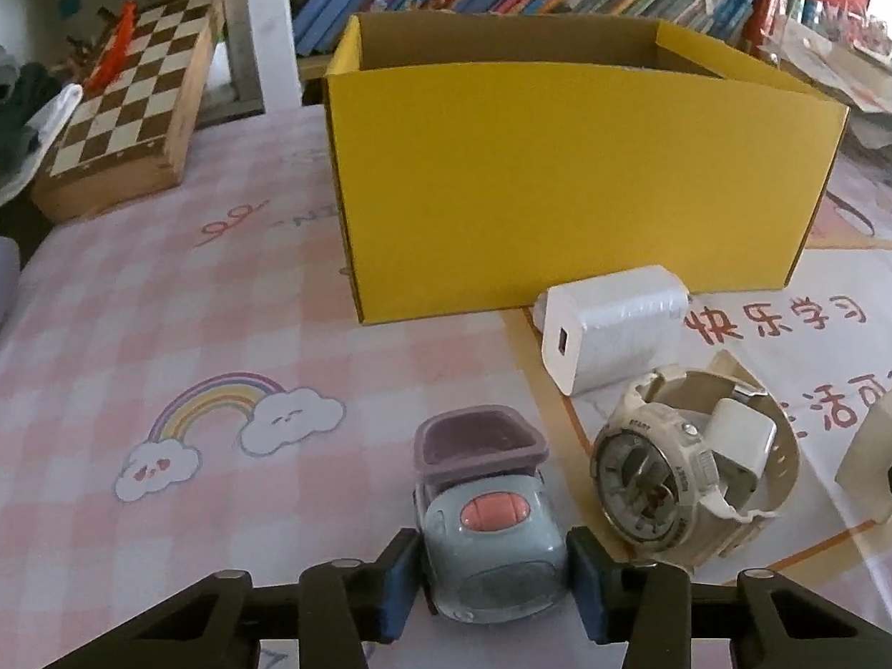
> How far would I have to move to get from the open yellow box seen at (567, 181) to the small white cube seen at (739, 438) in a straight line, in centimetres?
Just about 12.1 centimetres.
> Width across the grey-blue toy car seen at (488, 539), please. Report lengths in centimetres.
I'd say 3.4 centimetres.
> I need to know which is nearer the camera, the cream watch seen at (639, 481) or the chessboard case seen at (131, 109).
That's the cream watch.
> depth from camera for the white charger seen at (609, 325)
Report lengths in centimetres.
Approximately 19.2 centimetres.
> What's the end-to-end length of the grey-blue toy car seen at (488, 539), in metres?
I'd guess 0.060 metres.
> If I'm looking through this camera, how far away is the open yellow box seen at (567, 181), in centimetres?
20.2 centimetres.
